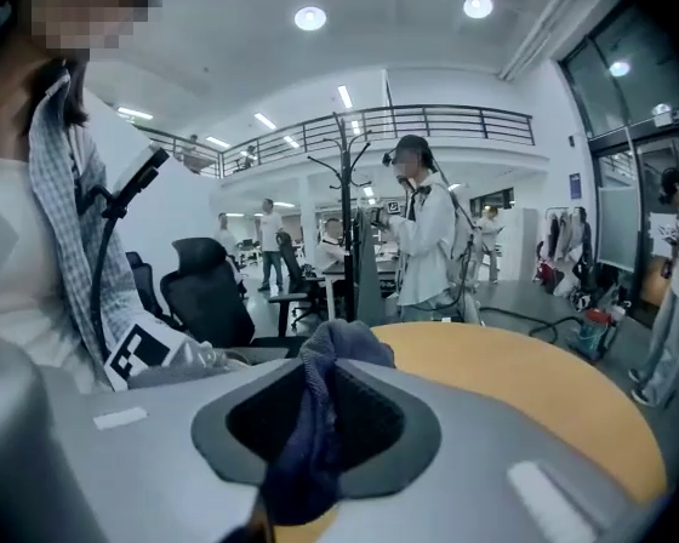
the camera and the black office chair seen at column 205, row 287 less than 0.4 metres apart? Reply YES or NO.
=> NO
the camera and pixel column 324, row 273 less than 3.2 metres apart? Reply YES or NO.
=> YES
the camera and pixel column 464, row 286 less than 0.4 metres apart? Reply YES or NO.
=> NO
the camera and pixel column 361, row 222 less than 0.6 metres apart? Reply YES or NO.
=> NO
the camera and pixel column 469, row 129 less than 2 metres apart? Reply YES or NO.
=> NO
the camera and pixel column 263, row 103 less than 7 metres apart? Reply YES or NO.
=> YES
